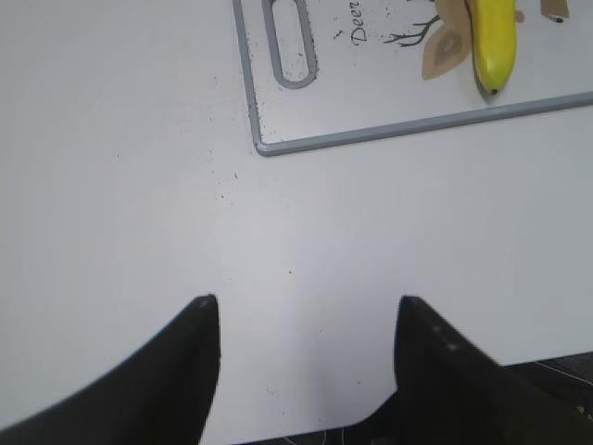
How much do the fingers need to go left or right to get in line with the cutting board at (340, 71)?
=> Right: 34 mm
How big is the sideways gap from the hand to the banana, and which way?
=> Right: 158 mm
How much farther forward along the approach axis is the banana than the fingertips?
=> Approximately 313 mm
wrist cam: the banana above or below the jaws' center line, how far
=> Up: 89 mm
